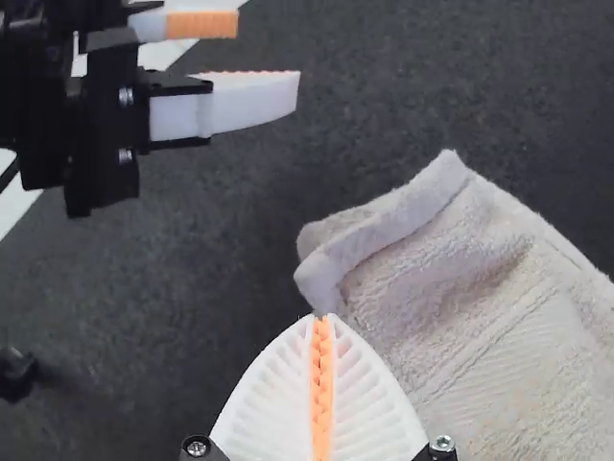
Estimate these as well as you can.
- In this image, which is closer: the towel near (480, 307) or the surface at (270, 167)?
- The towel near (480, 307) is in front.
